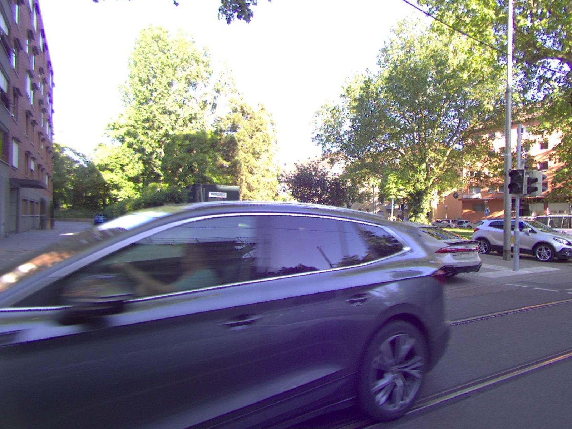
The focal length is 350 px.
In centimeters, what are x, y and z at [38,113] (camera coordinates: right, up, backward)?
(-2507, 988, -3762)

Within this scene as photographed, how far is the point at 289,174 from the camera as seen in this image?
4866cm

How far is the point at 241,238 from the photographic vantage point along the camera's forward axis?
8.70ft

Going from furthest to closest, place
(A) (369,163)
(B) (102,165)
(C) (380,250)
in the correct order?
1. (B) (102,165)
2. (A) (369,163)
3. (C) (380,250)

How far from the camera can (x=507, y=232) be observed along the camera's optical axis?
13170 mm

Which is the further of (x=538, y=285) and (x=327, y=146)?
(x=327, y=146)

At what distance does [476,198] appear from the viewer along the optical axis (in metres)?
57.0

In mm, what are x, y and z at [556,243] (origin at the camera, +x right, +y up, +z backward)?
(10323, -1051, -12788)

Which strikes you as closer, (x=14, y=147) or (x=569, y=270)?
(x=569, y=270)

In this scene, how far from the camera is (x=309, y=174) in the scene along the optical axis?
1968 inches

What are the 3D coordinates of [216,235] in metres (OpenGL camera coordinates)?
(-0.41, -0.12, -2.16)

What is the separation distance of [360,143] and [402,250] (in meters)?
40.1

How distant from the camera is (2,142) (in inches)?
883

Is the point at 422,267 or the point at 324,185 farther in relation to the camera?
the point at 324,185

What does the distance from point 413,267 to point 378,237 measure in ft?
1.26

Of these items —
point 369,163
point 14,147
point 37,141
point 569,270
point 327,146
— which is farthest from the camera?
point 327,146

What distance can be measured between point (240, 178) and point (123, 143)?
3956 cm

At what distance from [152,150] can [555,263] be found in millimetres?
54741

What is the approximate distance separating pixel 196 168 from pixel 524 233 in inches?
1376

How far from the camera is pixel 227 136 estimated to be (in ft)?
126

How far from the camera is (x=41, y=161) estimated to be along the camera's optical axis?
40709 millimetres

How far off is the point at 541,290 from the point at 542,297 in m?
0.80

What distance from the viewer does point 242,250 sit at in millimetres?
2696
